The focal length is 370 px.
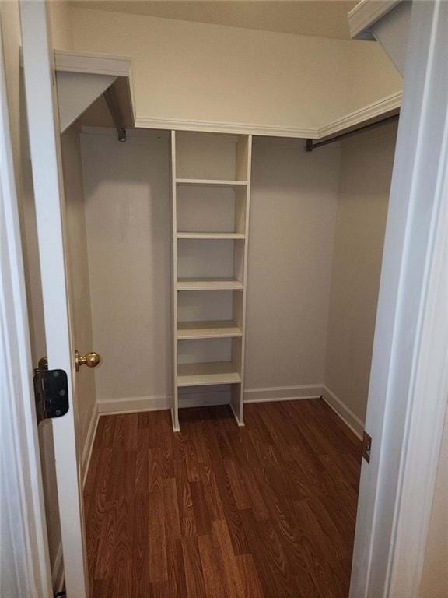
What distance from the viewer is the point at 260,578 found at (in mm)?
1602

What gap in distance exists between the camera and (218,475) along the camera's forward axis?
87.4 inches

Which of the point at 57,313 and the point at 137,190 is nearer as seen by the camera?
the point at 57,313

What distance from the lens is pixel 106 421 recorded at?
9.07 feet

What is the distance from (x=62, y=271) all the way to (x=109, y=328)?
2054mm

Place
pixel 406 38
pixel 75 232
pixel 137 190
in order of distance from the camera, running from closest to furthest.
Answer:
1. pixel 406 38
2. pixel 75 232
3. pixel 137 190

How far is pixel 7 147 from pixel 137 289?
210cm

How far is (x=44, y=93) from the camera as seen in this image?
0.70 meters

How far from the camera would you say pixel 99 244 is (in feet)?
8.55

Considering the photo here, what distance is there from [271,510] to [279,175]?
2175 mm

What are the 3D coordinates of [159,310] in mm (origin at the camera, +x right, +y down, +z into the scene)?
(-479, 84, 2795)

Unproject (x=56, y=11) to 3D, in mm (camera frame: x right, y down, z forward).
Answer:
(-778, -1333, 1736)

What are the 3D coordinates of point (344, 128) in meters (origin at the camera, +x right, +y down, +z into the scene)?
(0.68, -0.96, 2.12)

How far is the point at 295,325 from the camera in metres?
3.06

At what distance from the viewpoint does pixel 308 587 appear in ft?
5.15

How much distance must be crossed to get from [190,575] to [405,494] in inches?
49.7

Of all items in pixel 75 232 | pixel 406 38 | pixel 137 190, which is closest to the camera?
pixel 406 38

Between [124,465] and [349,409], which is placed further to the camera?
[349,409]

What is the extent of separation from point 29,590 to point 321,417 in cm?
240

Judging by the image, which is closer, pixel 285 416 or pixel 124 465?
pixel 124 465

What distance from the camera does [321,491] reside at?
2.10 metres

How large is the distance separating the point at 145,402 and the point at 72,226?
1488 mm

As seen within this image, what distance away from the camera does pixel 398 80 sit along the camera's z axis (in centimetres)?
221
